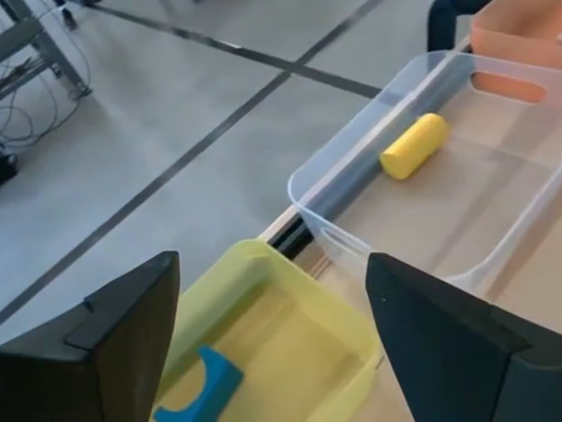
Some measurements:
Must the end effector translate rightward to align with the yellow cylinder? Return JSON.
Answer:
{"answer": true}
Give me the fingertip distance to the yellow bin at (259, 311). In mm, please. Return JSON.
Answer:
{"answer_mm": 234}
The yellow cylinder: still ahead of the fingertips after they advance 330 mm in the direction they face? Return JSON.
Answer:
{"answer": false}
